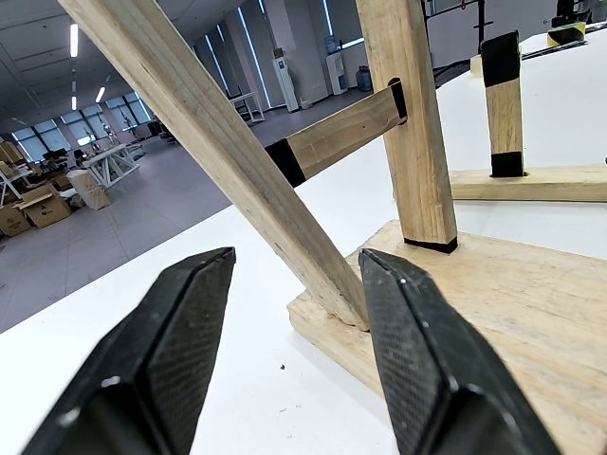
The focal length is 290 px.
[request] If you stretched a string from the spot at (272, 334) straight to the spot at (122, 46), how long would it be in mm? Leave out the unit.
[reply] 196
[request] If you stretched a string from the spot at (488, 109) straight to the spot at (111, 50), how long would it be in mm? Leave out the unit.
[reply] 282
[request] If you stretched a string from the spot at (187, 401) straight to the spot at (510, 74), how long would it be in mm? Leave out the unit.
[reply] 309
[request] the camera and the spot at (488, 109) more than 400 mm apart? True or false?
[reply] False.
